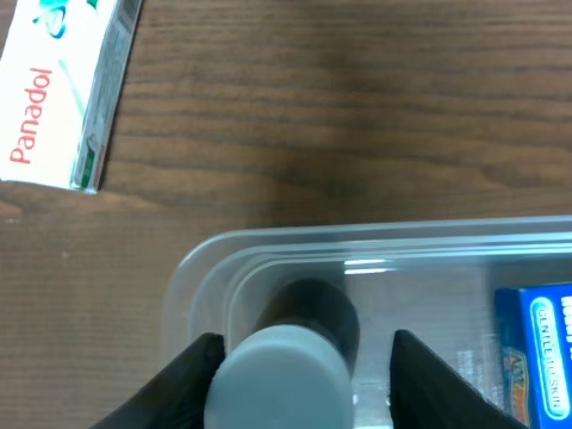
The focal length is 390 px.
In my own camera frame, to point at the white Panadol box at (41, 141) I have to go up.
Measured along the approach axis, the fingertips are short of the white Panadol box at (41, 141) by 4.1in.
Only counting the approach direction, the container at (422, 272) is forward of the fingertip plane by 3.4in.
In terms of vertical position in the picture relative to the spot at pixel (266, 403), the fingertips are further up.
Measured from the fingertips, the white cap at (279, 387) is 0.9in away.
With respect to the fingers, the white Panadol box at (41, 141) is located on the left.
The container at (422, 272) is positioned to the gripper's right.
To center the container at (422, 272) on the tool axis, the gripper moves 2.4in right and 1.4in down.
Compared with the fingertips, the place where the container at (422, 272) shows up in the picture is higher.
